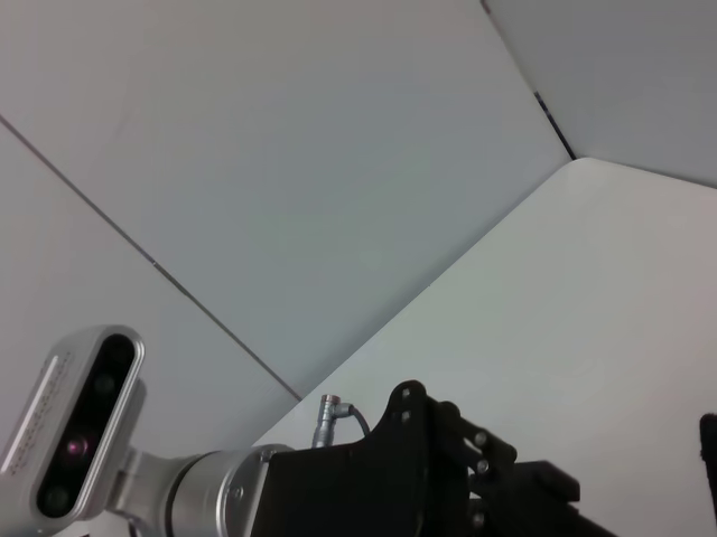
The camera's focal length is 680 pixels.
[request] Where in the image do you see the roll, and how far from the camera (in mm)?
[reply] The camera can't see the roll from here.
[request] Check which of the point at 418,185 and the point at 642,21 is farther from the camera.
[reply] That would be the point at 418,185.
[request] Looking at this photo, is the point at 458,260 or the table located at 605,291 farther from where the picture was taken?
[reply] Looks like the point at 458,260.
